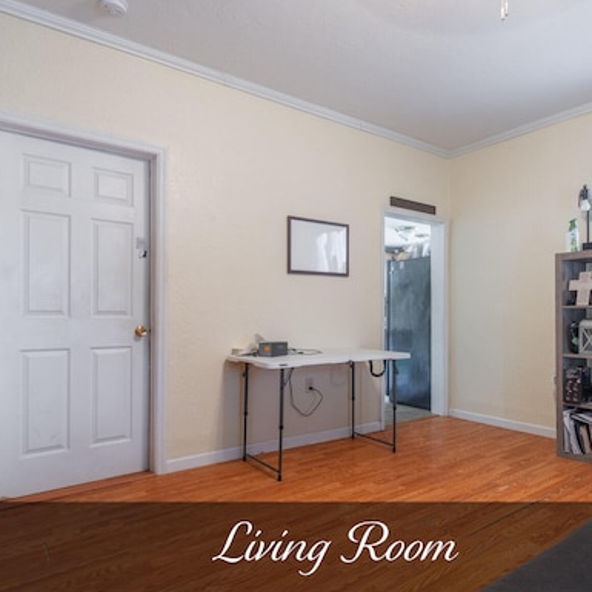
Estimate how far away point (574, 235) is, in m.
3.48
